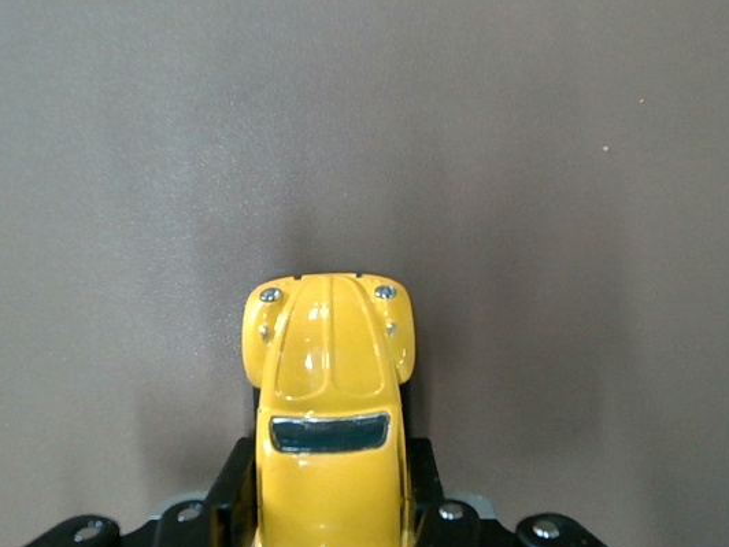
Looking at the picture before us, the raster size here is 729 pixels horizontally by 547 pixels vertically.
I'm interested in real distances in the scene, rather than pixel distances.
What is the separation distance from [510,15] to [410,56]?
1.21 inches

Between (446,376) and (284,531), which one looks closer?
(284,531)

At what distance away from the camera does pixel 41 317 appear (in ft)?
0.497

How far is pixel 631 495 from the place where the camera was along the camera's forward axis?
0.169 m

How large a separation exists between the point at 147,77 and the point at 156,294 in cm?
6.0

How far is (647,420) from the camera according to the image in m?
0.166

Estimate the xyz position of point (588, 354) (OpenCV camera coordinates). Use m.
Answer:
(0.068, 0.025, 0.162)

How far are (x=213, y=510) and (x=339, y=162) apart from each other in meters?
0.094

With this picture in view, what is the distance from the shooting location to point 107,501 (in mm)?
160

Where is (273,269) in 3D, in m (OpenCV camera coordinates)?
(-0.026, -0.001, 0.154)

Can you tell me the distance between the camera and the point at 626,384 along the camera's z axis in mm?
164

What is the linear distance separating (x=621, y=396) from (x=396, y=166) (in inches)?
3.91

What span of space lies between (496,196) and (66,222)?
0.402ft

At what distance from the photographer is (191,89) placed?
0.479 feet

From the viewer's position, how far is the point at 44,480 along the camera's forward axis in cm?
15.8

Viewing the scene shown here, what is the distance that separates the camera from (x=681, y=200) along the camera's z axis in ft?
0.518

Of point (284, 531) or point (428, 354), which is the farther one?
point (428, 354)

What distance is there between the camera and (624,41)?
0.494ft

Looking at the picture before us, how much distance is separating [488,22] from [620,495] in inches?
5.93

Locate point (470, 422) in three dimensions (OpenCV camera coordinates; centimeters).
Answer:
(3.2, 4.6, 16.3)
